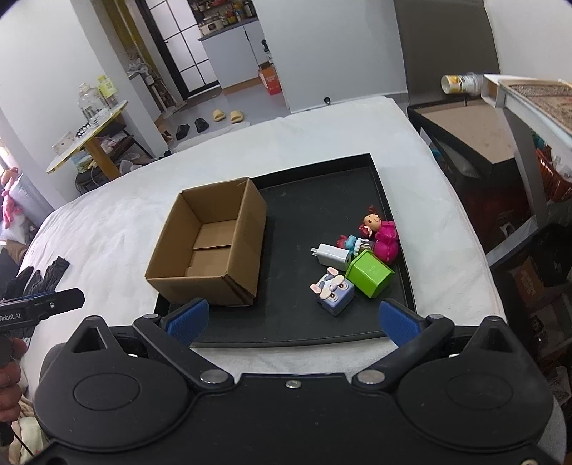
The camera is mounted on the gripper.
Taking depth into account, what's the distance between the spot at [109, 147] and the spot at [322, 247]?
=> Approx. 186.1 cm
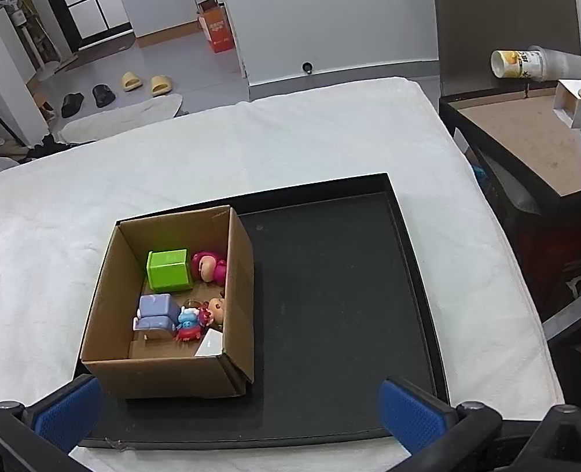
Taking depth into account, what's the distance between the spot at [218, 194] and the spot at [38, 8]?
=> Approx. 336.0 cm
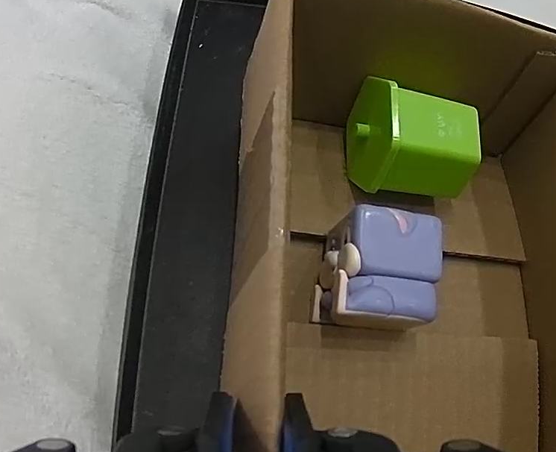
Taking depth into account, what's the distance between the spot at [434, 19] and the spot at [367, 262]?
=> Approx. 11.3 cm
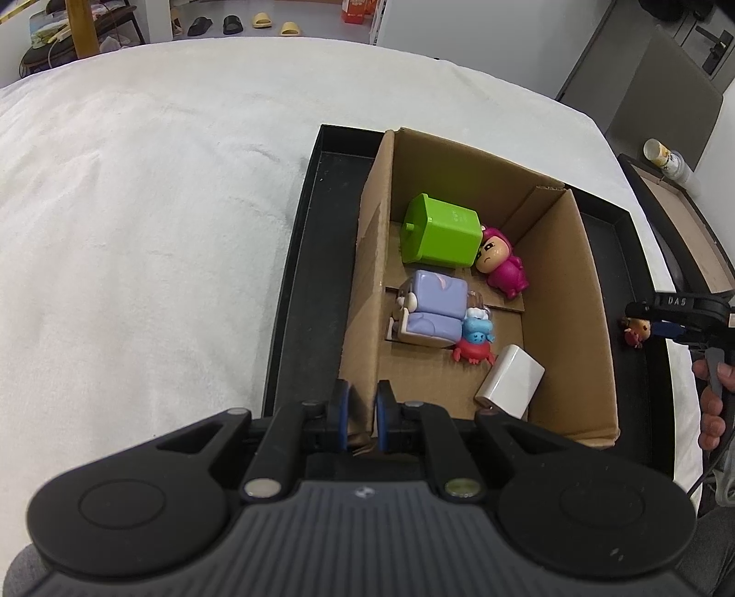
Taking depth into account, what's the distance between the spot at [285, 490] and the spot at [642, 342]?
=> Approx. 43.5 cm
